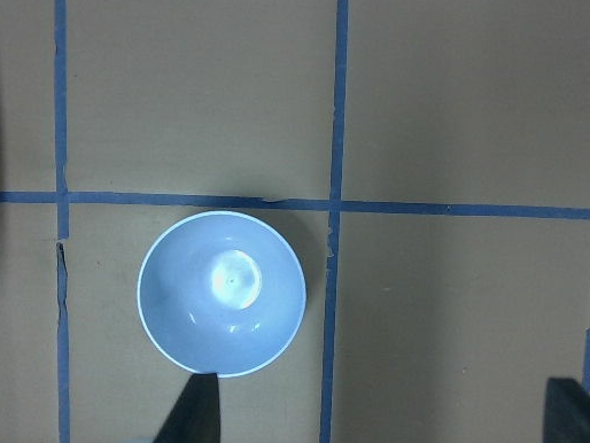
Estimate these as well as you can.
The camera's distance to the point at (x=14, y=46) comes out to 46.8 centimeters.
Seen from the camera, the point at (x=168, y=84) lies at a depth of 46.7 centimeters.
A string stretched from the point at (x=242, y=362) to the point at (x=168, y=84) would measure 24.7 centimeters.
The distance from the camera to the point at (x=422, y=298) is 48.0 centimeters.
